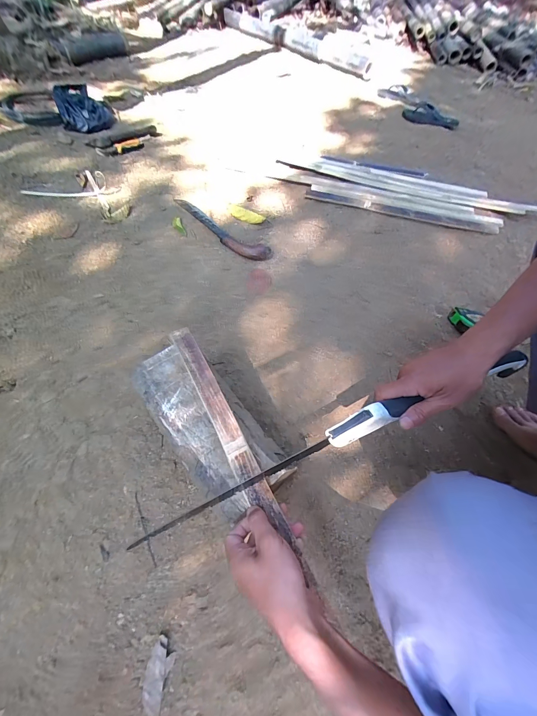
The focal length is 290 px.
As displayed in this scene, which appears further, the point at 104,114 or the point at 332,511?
the point at 104,114

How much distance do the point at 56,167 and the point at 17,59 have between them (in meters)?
1.459

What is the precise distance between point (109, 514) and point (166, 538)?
0.099 metres

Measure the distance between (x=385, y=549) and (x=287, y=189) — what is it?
3.617ft

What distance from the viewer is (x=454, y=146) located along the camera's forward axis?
1261mm

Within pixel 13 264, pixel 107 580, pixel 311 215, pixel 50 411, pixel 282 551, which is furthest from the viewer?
pixel 311 215

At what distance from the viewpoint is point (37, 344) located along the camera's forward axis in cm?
64.6

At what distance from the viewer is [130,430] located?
0.542m

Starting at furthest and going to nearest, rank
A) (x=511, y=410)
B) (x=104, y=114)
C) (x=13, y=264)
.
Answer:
(x=104, y=114) → (x=13, y=264) → (x=511, y=410)

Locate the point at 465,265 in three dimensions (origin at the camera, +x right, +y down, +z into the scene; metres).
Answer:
(0.595, -0.280, 0.883)

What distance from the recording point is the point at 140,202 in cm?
95.4

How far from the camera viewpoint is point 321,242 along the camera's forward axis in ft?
2.905

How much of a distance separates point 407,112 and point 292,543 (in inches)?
72.26

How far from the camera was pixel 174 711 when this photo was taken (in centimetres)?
36.3

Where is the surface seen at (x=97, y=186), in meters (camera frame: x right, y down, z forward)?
(-0.589, -0.591, 1.011)

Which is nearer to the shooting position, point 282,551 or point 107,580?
point 282,551

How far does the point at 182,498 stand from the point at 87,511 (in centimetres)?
14.7

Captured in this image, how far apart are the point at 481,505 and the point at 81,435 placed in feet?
1.939

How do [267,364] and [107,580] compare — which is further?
[267,364]

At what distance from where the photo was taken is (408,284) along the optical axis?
2.677ft

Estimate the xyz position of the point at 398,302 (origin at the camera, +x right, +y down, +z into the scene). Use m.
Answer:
(0.345, -0.147, 0.775)

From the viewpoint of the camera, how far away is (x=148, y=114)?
1602 millimetres

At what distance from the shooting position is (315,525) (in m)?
0.478
